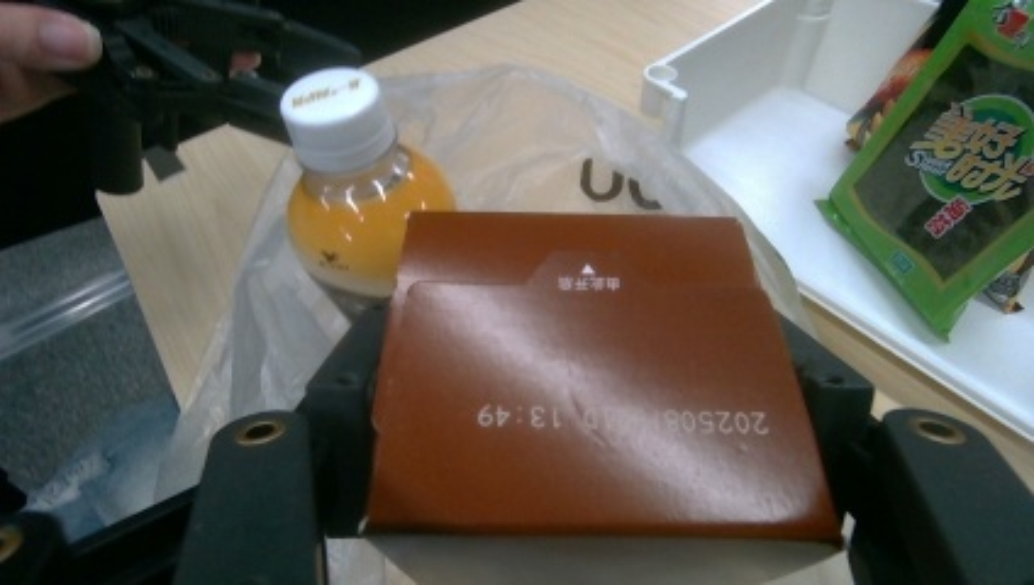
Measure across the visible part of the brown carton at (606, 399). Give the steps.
True size ≈ 5.7 cm
Edges: (376, 399), (801, 399)
Size in pixels = 801 − 376 = 425 px
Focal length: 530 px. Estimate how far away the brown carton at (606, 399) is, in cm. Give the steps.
Distance = focal length × true size / size in pixels = 530 × 5.7 / 425 = 7.1 cm
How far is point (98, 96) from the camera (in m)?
0.208
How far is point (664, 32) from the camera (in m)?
0.489
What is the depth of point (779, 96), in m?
0.412
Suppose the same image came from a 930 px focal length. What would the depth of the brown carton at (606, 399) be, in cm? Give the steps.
Distance = focal length × true size / size in pixels = 930 × 5.7 / 425 = 12.5 cm
